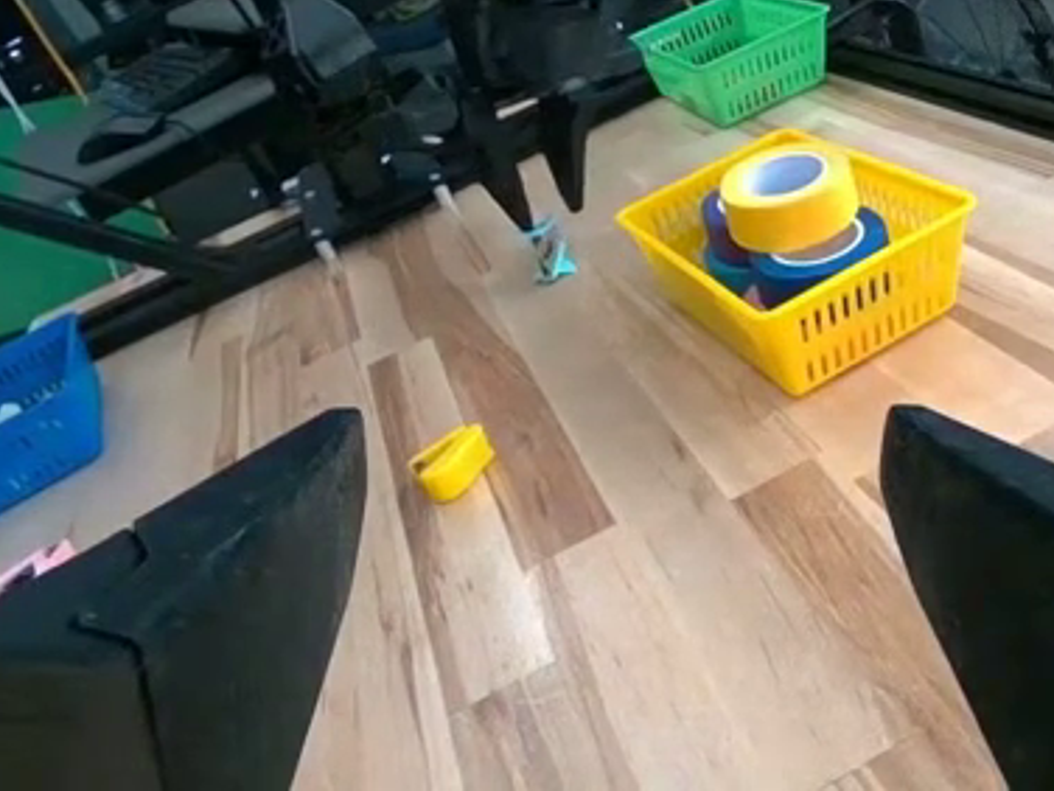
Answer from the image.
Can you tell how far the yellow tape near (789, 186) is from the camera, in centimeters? About 42.7 cm
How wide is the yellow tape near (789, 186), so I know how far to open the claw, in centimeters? About 5.7 cm
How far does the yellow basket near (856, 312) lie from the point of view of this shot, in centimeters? About 38.5 cm
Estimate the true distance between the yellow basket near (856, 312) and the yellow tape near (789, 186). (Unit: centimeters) About 7.4 cm
